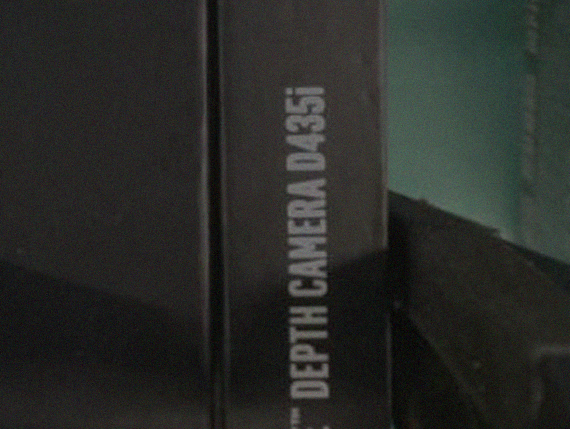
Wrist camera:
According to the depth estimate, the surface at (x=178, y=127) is 12 centimetres from the camera.
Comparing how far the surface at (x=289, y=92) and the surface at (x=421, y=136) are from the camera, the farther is the surface at (x=421, y=136).
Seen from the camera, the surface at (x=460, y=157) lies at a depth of 29 centimetres.
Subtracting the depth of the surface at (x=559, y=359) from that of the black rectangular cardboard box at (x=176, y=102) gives 3 centimetres.
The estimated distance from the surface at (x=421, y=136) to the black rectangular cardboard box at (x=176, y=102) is 17 centimetres.
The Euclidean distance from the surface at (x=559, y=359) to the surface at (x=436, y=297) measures 3 centimetres.
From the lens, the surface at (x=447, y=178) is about 29 centimetres away.
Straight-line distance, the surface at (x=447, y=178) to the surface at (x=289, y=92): 17 centimetres.
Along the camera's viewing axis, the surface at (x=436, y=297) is 12 centimetres out.
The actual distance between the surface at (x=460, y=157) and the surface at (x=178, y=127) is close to 18 centimetres.
